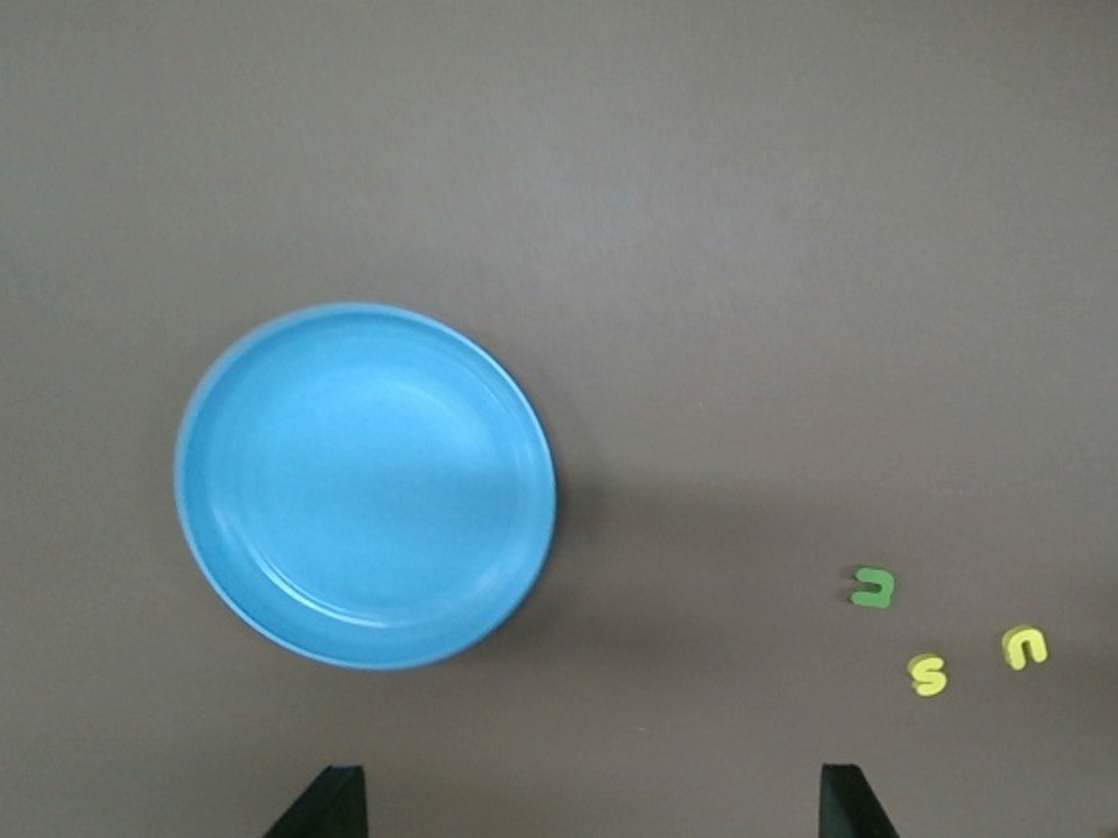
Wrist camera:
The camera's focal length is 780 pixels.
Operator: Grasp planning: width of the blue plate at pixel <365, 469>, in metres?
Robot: 0.198 m, roughly.
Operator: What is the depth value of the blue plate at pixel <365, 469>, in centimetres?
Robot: About 43.0 cm from the camera.
